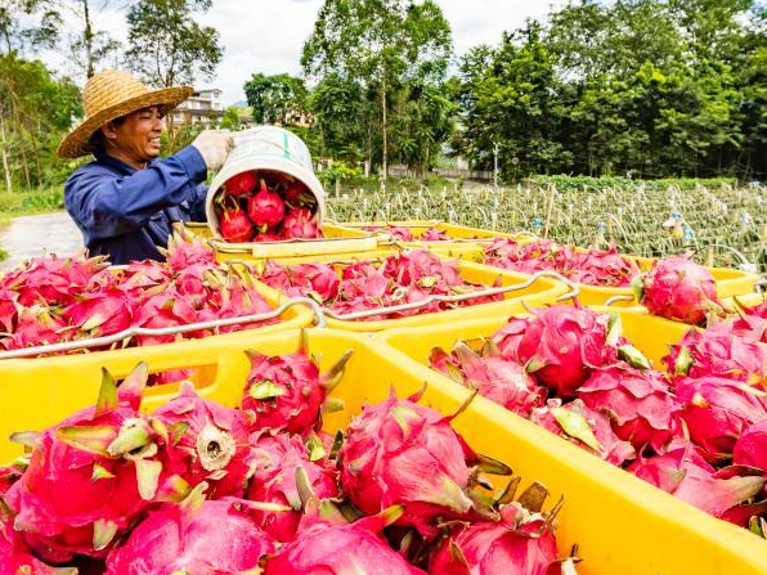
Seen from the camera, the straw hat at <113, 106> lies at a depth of one hundred seventy-five centimetres.
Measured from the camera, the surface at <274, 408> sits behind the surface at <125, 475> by seventeen centimetres.
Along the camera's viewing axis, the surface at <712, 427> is seventy-one centimetres out.
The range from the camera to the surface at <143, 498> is fifty-four centimetres.
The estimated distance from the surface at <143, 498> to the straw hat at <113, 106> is one hundred forty centimetres.
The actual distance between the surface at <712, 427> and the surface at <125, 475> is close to fifty-one centimetres.
